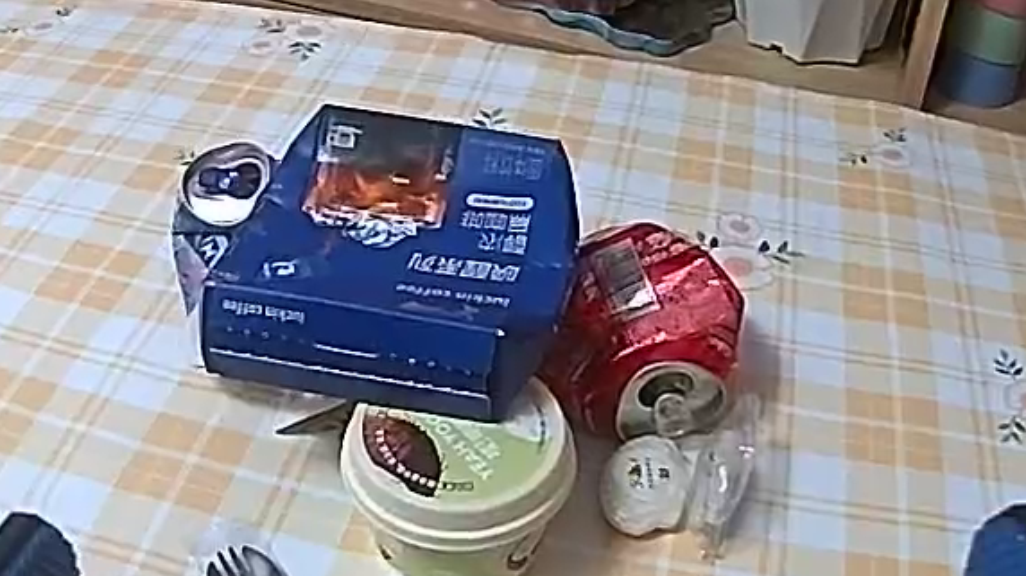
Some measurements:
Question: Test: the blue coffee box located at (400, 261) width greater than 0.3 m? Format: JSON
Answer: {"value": false}

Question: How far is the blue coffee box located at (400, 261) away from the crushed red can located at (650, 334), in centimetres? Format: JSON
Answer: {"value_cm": 11.6}

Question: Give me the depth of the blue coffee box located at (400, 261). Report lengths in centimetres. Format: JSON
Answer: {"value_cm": 46.6}

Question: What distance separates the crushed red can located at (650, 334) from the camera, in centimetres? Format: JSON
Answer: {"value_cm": 49.1}

